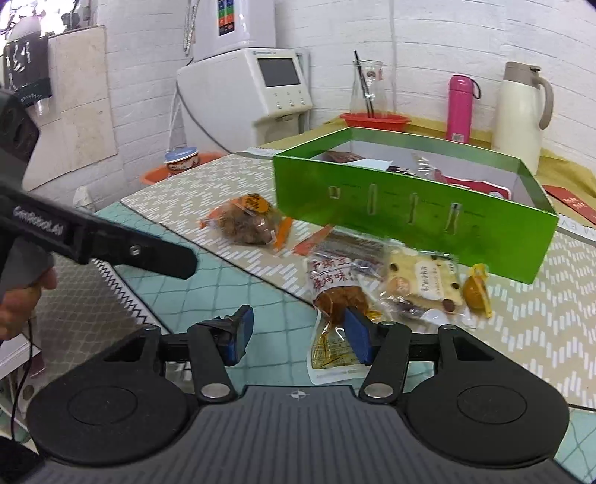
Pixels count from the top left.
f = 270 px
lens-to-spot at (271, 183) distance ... 40.1 cm
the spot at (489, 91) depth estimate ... 50.4 cm
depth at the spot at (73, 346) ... 15.1 cm
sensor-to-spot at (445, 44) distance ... 51.2 cm
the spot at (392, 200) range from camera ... 22.7 cm
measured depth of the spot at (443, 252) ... 22.0 cm
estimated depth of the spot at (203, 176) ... 46.5 cm
